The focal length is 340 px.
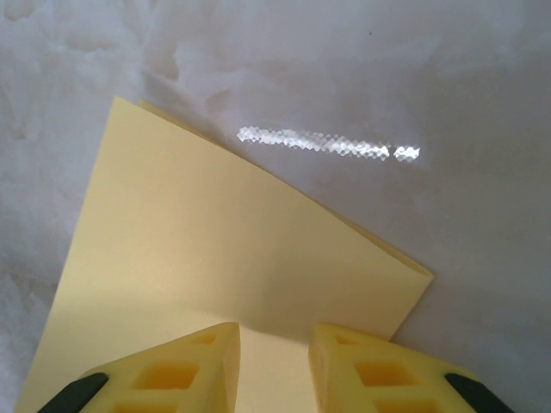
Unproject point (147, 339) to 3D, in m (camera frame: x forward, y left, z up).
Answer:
(0.125, 0.047, -0.048)

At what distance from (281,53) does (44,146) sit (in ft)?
0.346

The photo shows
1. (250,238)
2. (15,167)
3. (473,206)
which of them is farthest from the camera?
(15,167)

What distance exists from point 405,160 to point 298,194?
0.088 ft

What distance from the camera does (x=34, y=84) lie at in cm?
12.5

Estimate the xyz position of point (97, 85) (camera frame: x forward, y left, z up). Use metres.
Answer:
(0.110, 0.058, 0.041)

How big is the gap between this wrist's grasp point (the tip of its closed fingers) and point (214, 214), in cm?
3.9

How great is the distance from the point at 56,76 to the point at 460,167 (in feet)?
0.431

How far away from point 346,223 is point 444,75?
3.7 cm

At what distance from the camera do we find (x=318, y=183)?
83 millimetres

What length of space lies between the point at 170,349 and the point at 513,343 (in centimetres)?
7.3

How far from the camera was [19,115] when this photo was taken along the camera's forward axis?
13.4 cm

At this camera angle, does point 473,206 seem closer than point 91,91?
Yes

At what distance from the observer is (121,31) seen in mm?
100

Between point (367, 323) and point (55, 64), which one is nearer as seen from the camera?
point (367, 323)

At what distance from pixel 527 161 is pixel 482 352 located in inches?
1.65

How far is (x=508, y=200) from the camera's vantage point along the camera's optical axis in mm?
65

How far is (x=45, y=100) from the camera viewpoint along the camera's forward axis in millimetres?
124

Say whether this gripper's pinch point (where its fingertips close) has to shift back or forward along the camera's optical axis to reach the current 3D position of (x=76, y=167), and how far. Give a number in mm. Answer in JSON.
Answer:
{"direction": "forward", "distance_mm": 31}

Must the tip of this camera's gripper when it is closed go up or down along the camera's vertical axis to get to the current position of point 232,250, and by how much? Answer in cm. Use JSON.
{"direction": "up", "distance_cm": 2.3}

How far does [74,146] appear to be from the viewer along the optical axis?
0.401 feet

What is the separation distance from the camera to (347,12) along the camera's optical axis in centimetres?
7.1

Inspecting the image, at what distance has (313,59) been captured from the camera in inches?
3.01

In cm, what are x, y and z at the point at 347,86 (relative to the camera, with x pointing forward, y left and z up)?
(7.5, -1.6, 2.7)

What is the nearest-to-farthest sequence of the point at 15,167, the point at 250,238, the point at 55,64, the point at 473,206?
1. the point at 473,206
2. the point at 250,238
3. the point at 55,64
4. the point at 15,167

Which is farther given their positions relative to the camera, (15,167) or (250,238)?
(15,167)

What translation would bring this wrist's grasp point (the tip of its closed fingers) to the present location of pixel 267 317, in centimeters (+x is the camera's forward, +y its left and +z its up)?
(0.5, 0.3, 0.4)
